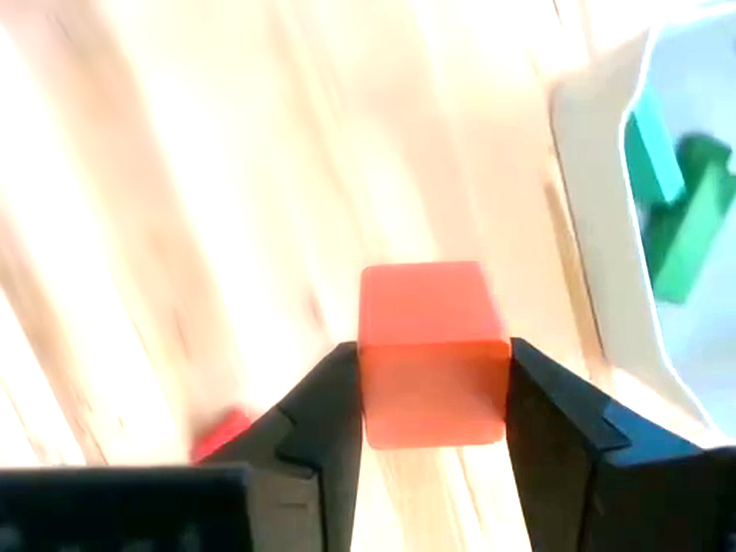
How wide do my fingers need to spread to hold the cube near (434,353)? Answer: 2.9 centimeters
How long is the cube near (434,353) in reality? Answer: 4.1 centimeters
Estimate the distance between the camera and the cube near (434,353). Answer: 9.4 centimeters
